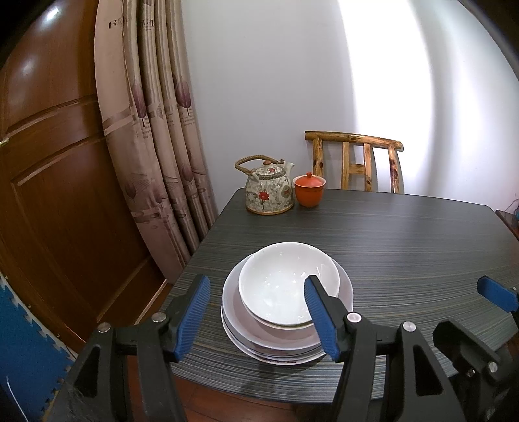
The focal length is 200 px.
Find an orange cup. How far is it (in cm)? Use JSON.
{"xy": [308, 186], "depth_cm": 47.9}
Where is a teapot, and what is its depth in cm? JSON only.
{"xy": [269, 195], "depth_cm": 48.6}
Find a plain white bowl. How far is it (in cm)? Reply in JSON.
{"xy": [271, 281], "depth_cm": 22.8}
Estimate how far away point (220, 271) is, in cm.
35.9
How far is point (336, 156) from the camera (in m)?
0.74
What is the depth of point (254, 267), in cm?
23.3
